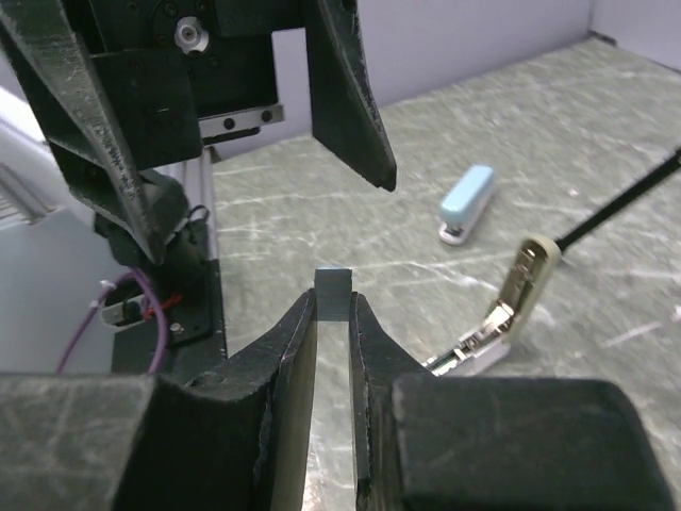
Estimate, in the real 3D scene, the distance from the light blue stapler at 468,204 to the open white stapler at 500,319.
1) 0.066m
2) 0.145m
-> 2)
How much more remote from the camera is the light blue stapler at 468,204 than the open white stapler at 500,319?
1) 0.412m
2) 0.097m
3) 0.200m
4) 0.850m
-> 2)
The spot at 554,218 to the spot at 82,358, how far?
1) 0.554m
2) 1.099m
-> 1)
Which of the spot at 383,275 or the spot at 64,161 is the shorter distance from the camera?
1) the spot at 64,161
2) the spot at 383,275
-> 1)
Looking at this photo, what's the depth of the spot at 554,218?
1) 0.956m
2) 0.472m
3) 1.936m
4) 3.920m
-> 2)
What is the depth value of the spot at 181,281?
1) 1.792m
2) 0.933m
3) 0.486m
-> 3)
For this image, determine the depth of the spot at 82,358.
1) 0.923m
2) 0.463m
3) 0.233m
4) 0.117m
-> 2)
